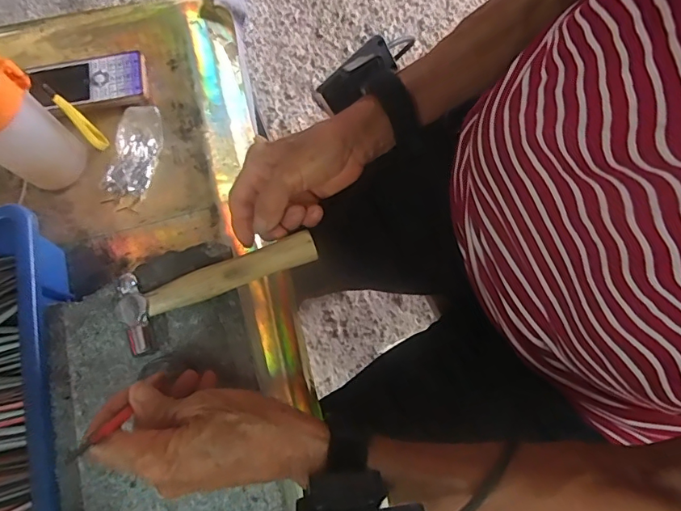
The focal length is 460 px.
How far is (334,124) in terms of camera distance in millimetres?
333

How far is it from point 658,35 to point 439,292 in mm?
327

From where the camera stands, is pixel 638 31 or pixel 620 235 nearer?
pixel 638 31

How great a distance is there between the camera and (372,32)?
1.136m

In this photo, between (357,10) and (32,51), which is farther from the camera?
(357,10)

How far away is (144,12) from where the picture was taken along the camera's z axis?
1.627ft

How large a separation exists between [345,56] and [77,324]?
3.178ft

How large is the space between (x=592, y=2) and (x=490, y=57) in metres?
0.119

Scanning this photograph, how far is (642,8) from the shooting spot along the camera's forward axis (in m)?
0.205

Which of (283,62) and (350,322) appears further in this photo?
(283,62)

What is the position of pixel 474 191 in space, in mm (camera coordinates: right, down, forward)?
(95, -45, 327)

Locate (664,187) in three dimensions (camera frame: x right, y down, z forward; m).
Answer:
(0.145, -0.031, 0.208)

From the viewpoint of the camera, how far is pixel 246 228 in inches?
14.94

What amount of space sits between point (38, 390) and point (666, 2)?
17.39 inches

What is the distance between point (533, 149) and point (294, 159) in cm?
15.6

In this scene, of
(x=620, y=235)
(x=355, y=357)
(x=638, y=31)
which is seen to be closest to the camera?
(x=638, y=31)

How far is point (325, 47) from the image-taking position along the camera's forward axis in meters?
1.132

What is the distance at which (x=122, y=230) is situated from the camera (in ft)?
1.422

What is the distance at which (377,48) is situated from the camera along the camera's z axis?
37.2 cm

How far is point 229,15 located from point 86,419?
426 millimetres

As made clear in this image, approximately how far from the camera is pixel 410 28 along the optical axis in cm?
112.6

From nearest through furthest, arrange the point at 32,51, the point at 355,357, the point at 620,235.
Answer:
the point at 620,235, the point at 32,51, the point at 355,357

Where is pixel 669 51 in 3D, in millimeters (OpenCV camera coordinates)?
(139, -86, 197)
